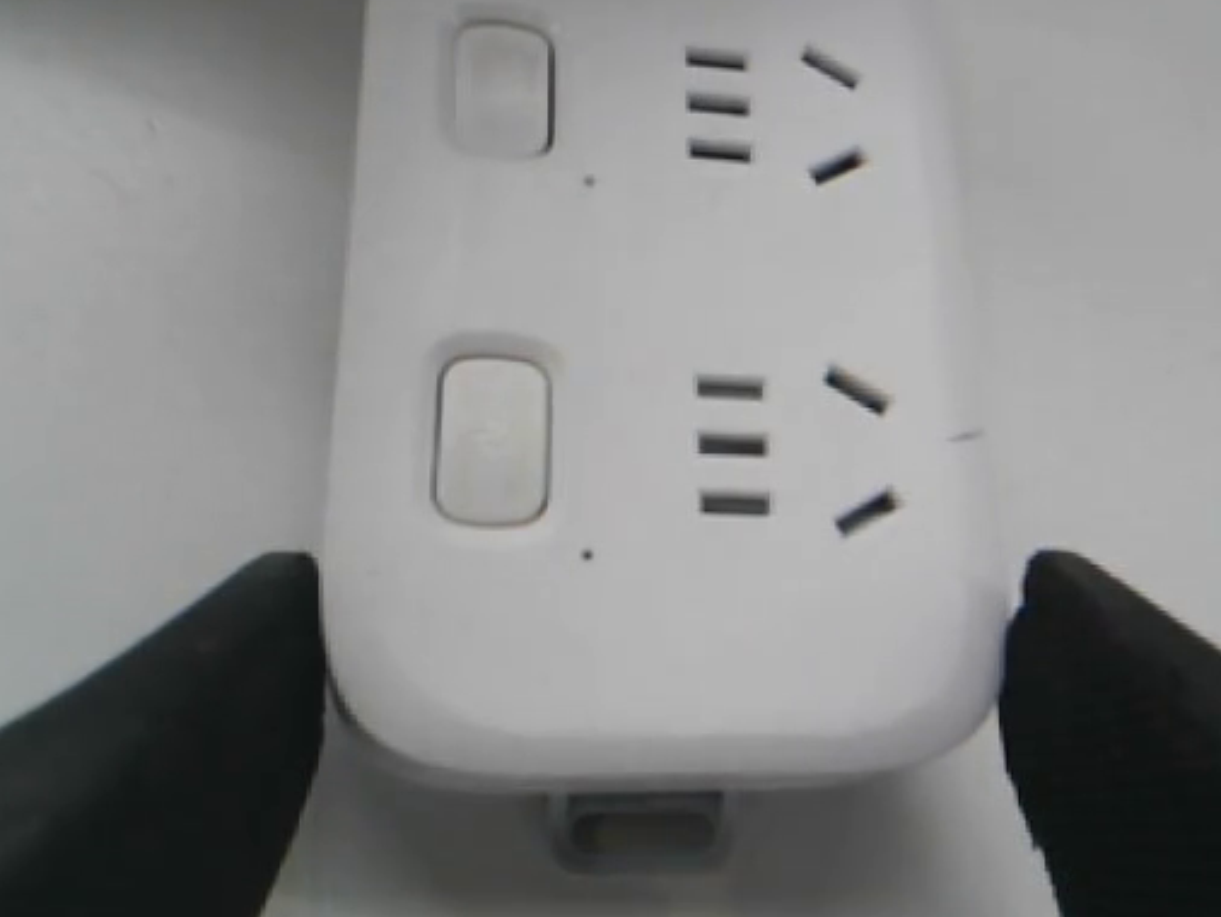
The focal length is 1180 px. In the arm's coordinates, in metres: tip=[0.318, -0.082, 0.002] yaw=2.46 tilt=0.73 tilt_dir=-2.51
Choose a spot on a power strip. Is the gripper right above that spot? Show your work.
Power strip: pixel (667, 645)
Spot straight below the gripper: (678, 687)
Gap right in the picture ≈ -0.004 m
Gap up in the picture ≈ 0.002 m
Picture right, in the arm's axes = (cos(yaw), sin(yaw)) = (cos(2.46), sin(2.46)) = (-0.777, 0.630)
Picture up, in the arm's axes = (-sin(yaw), cos(yaw)) = (-0.630, -0.777)
Move = gap right * picture right + gap up * picture up = -0.004 * (-0.777, 0.630) + 0.002 * (-0.630, -0.777) = (0.002, -0.004) m
Target = tip + move = (0.318, -0.082) + (0.002, -0.004) = (0.320, -0.086) m
Distance to move = sqrt(0.002^2 + (-0.004)^2) = 0.004 m
Lined up (within 0.02 m)? 0.004 < 0.02, so yes
